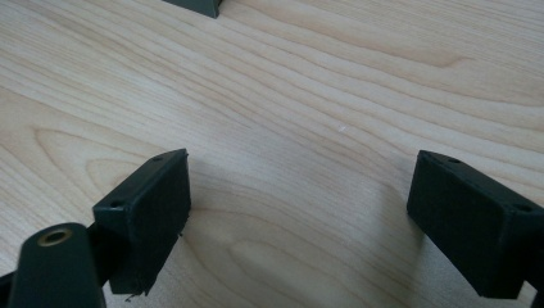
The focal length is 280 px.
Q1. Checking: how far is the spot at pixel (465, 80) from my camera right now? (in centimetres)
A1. 13.1

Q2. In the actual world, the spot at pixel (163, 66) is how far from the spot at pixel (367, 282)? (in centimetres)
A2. 12.9

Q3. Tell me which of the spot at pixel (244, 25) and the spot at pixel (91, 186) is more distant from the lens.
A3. spot at pixel (244, 25)

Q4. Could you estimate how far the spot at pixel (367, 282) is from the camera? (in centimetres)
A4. 9.1

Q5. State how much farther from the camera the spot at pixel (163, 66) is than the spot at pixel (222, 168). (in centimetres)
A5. 2.6

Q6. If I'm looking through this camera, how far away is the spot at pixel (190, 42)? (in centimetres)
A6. 14.4

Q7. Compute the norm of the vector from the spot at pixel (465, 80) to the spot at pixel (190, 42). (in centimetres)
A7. 13.6

